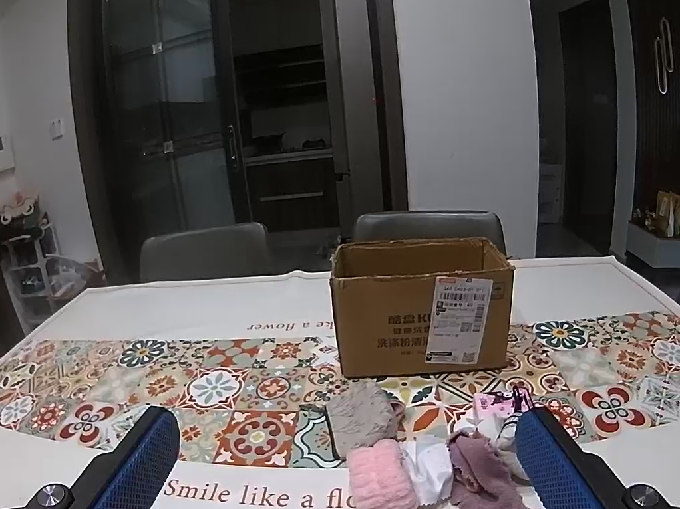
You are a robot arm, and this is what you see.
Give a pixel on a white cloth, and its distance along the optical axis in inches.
(432,467), 14 in
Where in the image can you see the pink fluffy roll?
(384,481)
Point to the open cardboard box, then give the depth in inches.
(422,307), 20 in
